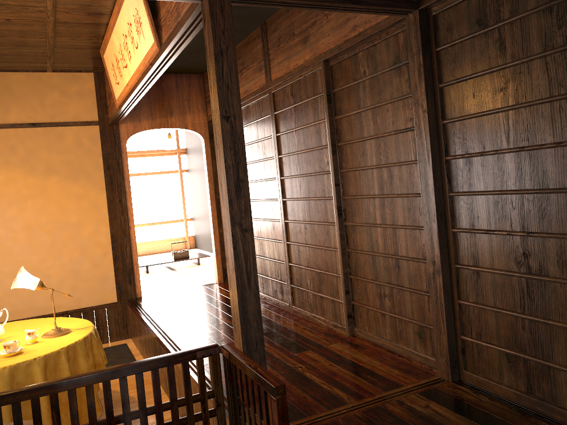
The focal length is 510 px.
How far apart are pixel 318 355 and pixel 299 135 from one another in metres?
1.72

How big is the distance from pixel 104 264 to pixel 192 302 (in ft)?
3.84

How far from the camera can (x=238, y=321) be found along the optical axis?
225cm

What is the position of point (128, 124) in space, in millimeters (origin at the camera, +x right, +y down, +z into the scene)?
(-1778, -1012, 5777)

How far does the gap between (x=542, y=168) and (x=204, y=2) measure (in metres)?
1.65

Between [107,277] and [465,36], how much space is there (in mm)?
4619

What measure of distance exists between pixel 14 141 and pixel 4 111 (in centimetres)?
31

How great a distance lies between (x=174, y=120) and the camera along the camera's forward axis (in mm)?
6001

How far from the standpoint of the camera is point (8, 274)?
5291 millimetres

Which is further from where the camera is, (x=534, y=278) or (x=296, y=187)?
(x=296, y=187)

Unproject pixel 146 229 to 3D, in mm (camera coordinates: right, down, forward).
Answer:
(-3811, 483, 14135)

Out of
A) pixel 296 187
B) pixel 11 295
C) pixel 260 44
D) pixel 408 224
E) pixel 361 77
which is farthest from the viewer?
pixel 11 295

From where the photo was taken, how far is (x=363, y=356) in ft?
10.7

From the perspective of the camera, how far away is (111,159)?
570 centimetres

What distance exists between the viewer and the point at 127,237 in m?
5.78

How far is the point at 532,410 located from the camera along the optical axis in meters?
2.36

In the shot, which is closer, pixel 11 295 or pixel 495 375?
pixel 495 375

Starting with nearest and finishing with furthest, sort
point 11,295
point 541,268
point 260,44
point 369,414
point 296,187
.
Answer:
point 541,268 < point 369,414 < point 296,187 < point 260,44 < point 11,295

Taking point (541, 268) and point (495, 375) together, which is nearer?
point (541, 268)

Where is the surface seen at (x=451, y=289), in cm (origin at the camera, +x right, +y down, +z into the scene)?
(91, 42, 275)

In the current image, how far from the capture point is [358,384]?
2836mm

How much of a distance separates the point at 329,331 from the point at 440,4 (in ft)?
7.91

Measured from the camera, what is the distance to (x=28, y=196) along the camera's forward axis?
17.6ft
